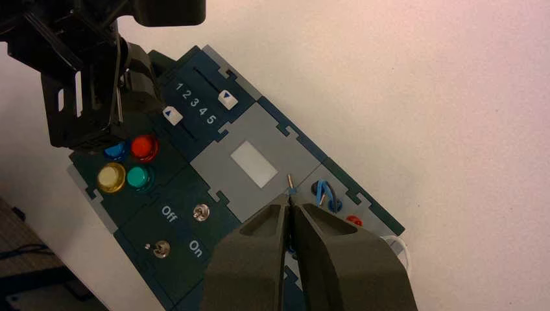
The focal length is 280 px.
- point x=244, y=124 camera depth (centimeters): 29.7
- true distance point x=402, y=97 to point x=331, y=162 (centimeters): 17.5
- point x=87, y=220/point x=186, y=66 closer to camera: point x=186, y=66
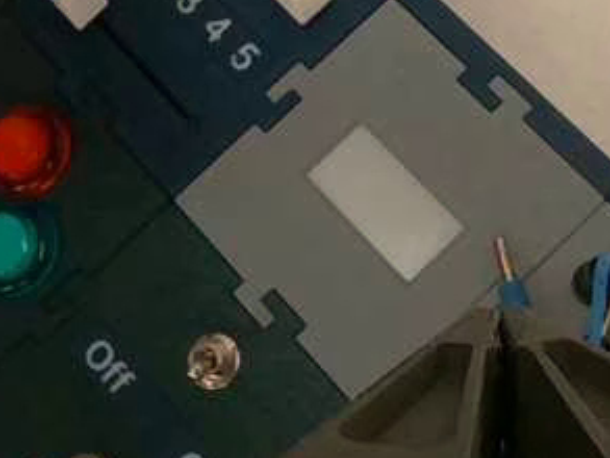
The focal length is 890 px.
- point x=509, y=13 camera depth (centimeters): 36.9
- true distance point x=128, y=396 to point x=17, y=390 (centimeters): 3.7
